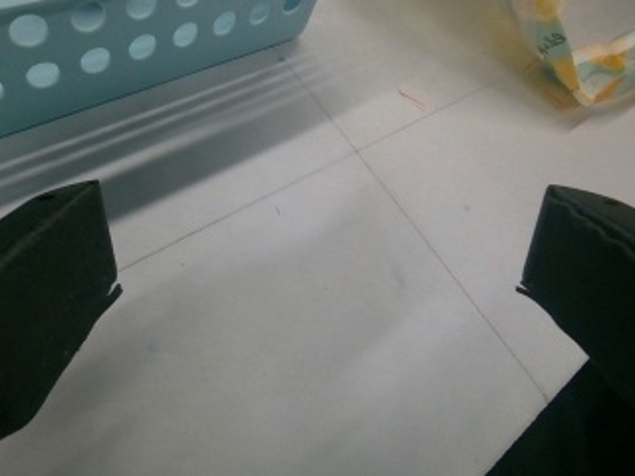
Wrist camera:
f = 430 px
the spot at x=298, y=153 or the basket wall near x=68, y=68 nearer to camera the basket wall near x=68, y=68
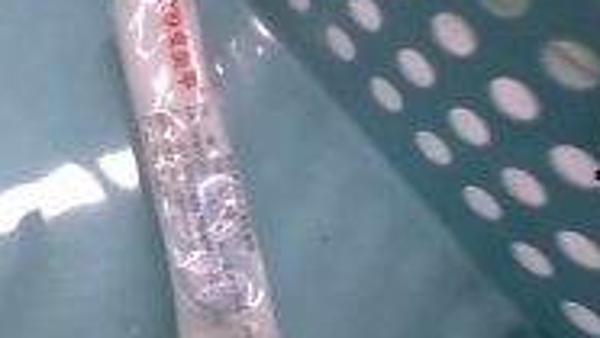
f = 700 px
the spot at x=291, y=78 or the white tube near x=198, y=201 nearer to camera the white tube near x=198, y=201
